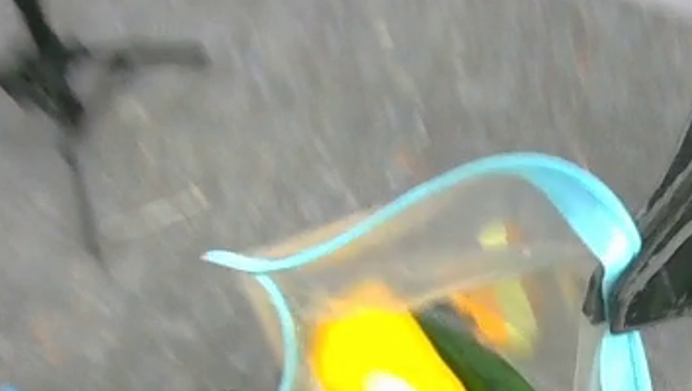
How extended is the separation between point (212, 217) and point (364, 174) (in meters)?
0.106

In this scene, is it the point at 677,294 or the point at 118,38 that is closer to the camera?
the point at 677,294

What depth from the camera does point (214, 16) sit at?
0.686 m

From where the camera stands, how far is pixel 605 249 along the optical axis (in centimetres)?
21.0

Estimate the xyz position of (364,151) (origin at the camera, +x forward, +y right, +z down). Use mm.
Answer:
(609, 15, -30)

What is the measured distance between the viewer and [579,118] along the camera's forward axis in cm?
63.7

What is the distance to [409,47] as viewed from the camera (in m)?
0.674

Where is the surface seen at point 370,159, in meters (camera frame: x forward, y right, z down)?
(0.605, 0.019, -0.024)

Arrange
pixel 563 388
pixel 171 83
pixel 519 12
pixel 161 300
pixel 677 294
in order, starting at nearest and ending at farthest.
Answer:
pixel 677 294 → pixel 563 388 → pixel 161 300 → pixel 171 83 → pixel 519 12

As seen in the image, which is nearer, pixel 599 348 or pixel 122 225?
pixel 599 348

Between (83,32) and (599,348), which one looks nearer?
(599,348)

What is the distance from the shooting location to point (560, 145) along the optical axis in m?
0.619

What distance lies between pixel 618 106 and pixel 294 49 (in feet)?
0.826

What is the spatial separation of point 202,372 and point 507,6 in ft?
1.299

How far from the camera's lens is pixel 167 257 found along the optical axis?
0.552 meters

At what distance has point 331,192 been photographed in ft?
1.924

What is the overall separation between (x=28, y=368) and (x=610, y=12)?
520mm

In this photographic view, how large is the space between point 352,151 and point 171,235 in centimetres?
13.7

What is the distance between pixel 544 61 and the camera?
0.673 meters

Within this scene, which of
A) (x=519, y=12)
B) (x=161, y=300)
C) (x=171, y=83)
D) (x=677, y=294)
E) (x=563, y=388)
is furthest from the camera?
(x=519, y=12)

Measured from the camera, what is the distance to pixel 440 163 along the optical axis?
60.6 centimetres

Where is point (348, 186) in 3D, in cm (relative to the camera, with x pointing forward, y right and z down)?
(58.9, 0.4, -0.5)

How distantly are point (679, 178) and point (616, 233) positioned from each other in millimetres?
26
